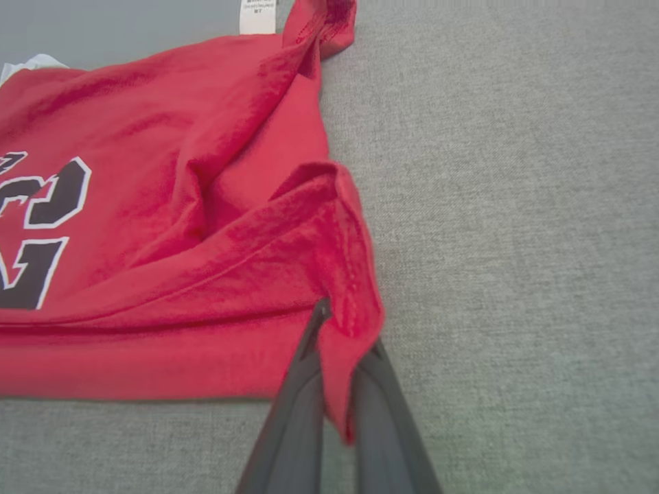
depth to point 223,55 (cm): 23.0
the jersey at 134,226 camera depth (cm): 14.8
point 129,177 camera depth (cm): 16.6
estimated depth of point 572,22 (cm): 20.0
